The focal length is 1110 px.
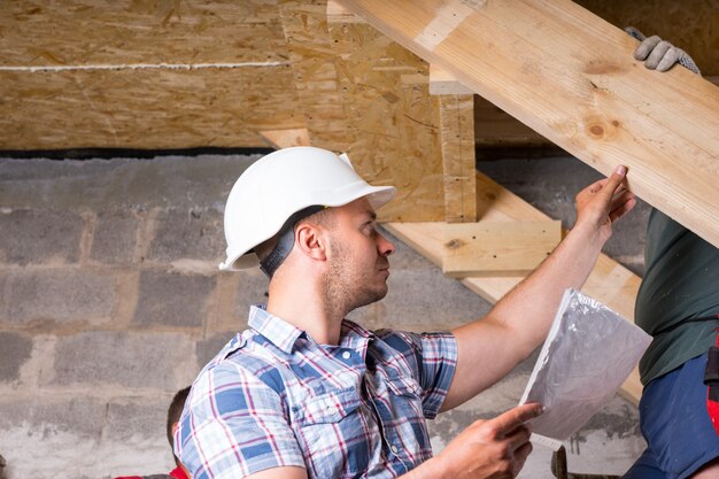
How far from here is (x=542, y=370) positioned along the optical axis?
2.25m

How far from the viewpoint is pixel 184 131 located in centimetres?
397

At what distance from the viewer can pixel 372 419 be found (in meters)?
2.38

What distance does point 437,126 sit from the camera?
10.8 ft

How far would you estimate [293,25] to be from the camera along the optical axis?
307 cm

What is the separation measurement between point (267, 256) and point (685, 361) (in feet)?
3.21

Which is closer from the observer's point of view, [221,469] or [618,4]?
[221,469]

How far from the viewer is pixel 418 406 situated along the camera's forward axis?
2508 mm

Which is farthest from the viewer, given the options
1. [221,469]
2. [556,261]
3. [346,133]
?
[346,133]

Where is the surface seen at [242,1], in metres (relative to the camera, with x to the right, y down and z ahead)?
(-0.35, -0.72, 3.35)

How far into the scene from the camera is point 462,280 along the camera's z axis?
3.83 m

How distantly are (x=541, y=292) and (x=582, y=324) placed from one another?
40 cm

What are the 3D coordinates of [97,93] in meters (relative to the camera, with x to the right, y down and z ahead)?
(-0.89, -0.49, 3.75)

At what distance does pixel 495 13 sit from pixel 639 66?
32 centimetres

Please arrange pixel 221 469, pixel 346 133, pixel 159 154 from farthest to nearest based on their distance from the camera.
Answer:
pixel 159 154, pixel 346 133, pixel 221 469

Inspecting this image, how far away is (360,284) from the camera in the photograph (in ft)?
8.18

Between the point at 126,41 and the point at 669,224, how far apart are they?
177 cm

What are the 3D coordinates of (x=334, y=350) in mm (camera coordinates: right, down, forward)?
(-54, 245, 2436)

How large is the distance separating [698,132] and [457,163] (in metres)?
1.24

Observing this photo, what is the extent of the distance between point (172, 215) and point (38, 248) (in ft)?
1.64

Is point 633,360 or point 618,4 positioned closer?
point 633,360

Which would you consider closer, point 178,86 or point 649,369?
point 649,369

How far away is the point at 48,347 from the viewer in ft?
12.6
